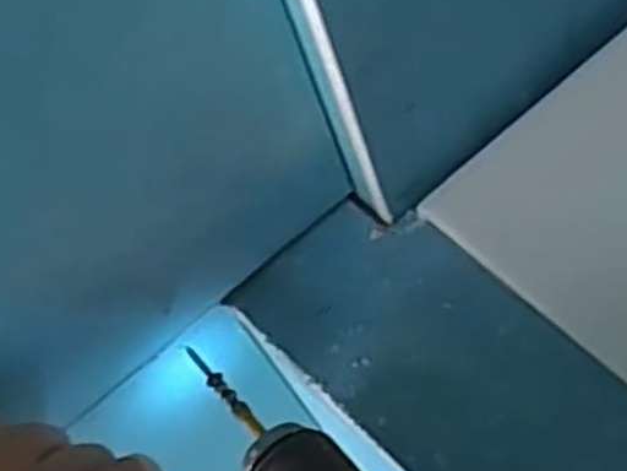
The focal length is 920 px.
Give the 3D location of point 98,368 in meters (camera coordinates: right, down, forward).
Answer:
(-0.086, 0.056, 0.409)

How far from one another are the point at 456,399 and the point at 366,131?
11.8cm

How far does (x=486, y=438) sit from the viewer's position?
36.7 cm

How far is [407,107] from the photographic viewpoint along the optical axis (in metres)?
0.40

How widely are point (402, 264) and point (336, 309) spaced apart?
0.120ft

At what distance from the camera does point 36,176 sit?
33.1 centimetres

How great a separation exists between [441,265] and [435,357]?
45 mm

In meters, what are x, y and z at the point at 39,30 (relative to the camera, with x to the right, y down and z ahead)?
(-0.077, -0.060, 0.303)

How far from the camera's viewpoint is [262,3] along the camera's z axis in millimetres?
346

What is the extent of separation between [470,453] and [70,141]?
187 mm

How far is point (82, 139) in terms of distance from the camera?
335 mm

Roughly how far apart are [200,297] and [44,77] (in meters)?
0.14

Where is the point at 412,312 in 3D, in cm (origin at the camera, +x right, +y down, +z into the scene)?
(4.5, 3.5, 41.3)

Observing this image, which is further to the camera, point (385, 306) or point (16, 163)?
point (385, 306)

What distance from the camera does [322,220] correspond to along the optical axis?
448 millimetres

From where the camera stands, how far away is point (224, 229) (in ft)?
1.35

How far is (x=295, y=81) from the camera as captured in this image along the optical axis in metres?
0.38

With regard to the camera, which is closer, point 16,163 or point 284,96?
point 16,163

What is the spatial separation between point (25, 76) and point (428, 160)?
0.579 feet

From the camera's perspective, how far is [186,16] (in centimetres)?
33.1
